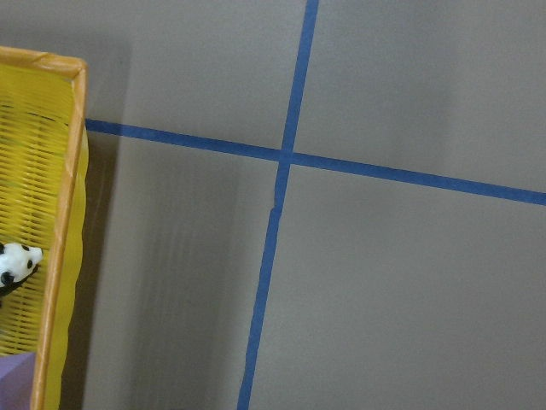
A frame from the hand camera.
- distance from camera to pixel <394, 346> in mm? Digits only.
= 338
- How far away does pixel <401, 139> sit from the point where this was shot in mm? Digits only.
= 329
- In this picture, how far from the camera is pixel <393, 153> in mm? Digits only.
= 330
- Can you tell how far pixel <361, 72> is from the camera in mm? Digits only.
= 329
